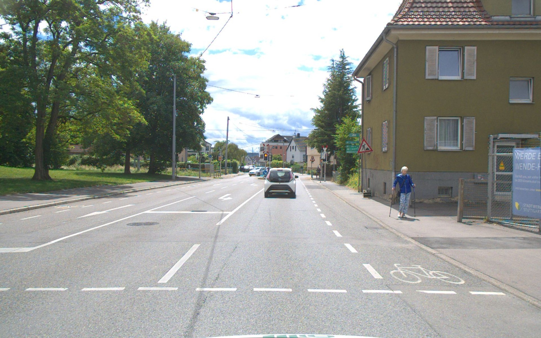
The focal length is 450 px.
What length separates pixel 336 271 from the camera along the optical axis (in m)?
6.79

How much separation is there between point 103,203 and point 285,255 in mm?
14381

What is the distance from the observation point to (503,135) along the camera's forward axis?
698 inches

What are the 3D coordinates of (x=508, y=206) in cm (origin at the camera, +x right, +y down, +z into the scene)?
(663, 109, 1293)

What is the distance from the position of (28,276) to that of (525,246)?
29.4 ft

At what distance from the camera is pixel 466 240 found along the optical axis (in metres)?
9.95

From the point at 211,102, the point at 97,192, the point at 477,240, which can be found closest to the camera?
the point at 477,240

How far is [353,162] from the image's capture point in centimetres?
4114

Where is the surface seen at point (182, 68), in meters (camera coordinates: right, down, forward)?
(-9.85, -9.98, 48.53)

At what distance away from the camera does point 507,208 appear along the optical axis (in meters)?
12.9

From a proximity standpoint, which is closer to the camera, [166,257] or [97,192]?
[166,257]

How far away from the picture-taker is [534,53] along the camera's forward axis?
60.5 ft

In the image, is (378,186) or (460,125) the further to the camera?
(378,186)

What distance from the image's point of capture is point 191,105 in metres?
49.0

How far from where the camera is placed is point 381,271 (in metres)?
6.91

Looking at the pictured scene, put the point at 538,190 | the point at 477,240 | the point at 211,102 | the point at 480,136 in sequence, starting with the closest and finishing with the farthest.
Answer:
the point at 477,240, the point at 538,190, the point at 480,136, the point at 211,102

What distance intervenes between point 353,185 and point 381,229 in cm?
2178

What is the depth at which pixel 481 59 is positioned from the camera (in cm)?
1852

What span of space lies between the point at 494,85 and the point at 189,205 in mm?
13206

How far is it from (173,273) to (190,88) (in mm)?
44789

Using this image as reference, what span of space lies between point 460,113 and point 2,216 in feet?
56.5

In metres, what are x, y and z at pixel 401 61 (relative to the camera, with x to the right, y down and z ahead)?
(5.20, -4.09, 18.66)
